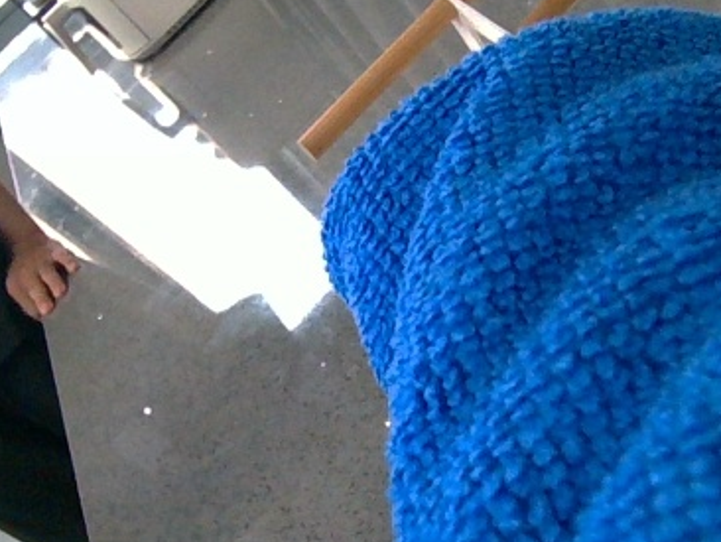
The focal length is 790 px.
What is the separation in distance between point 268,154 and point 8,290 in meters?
0.44

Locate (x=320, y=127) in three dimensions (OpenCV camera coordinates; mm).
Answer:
(-23, -85, 470)

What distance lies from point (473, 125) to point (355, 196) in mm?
19

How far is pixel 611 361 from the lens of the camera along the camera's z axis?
5.9 cm

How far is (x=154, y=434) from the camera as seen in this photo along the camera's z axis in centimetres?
65.4

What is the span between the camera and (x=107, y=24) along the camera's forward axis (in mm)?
1495

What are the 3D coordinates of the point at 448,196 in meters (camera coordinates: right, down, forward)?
(0.009, -0.008, 0.079)

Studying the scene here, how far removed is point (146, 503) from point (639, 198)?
0.59 meters

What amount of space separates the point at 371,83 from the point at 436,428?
41.8cm

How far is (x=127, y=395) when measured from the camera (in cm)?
74.3

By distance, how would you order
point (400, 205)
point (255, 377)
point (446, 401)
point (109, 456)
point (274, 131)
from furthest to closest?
point (274, 131), point (109, 456), point (255, 377), point (400, 205), point (446, 401)

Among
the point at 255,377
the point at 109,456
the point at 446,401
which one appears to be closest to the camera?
the point at 446,401

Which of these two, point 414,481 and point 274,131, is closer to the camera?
point 414,481

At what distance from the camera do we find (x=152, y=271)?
0.90 m

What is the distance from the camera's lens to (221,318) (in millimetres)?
717

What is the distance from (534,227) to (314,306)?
0.56m

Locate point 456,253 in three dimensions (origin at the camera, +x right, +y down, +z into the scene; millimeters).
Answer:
(9, -2, 71)

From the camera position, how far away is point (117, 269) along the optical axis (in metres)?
0.98

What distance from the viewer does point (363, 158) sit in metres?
0.10

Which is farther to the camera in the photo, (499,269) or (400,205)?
(400,205)

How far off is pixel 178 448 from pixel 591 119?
0.59 metres

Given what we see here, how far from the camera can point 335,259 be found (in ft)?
0.33

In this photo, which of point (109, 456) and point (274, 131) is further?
point (274, 131)
